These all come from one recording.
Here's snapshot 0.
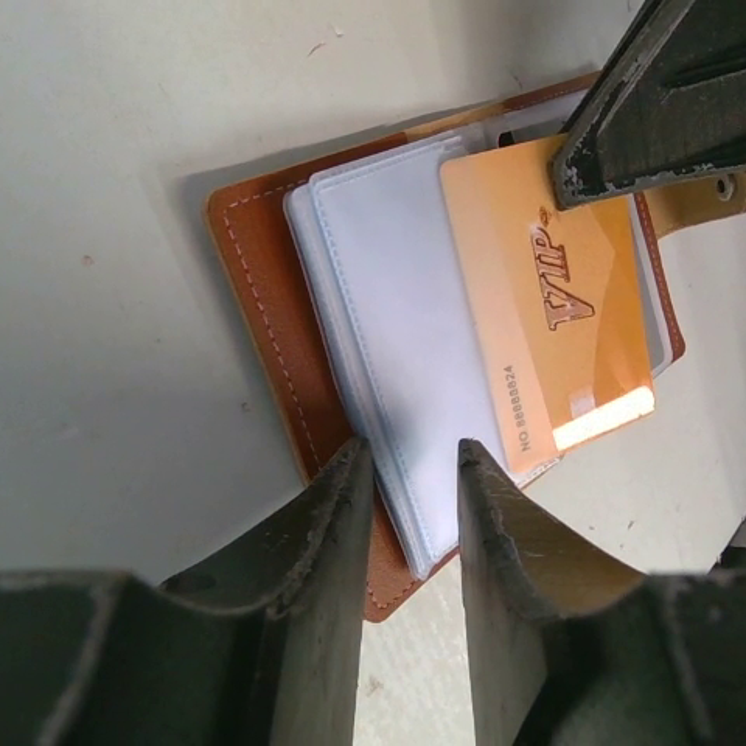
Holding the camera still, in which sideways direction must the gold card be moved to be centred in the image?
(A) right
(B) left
B
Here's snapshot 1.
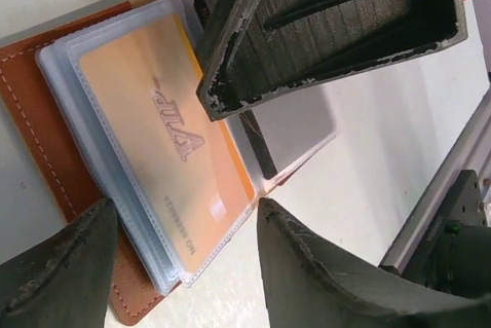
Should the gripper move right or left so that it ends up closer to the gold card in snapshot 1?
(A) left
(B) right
A
